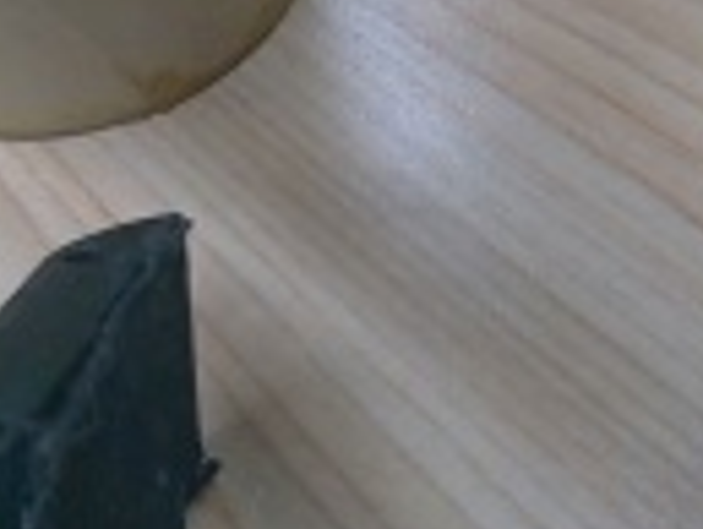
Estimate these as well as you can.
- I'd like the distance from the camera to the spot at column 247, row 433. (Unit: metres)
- 0.109m
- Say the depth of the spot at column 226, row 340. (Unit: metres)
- 0.114m
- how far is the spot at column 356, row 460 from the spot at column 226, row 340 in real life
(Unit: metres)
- 0.017m
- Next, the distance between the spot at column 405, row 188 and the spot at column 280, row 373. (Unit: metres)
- 0.023m
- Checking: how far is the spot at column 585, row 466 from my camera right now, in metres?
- 0.105m
